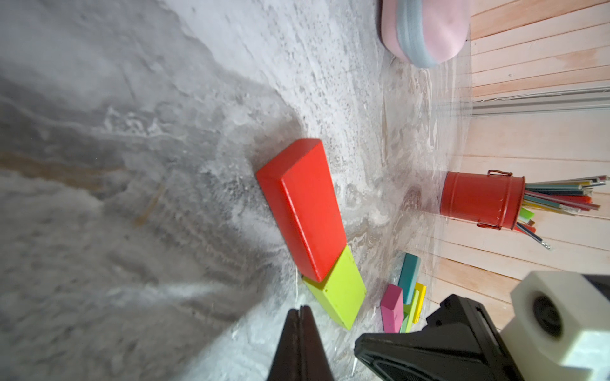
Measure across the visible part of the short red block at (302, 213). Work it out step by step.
Actual span ≈ 3.0 cm
Edges: (278, 224), (336, 198)
Apparent span = √((336 − 278)² + (224 − 198)²) = 64 px
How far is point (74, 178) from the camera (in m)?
0.05
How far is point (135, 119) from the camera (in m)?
0.06
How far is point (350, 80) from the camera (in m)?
0.12
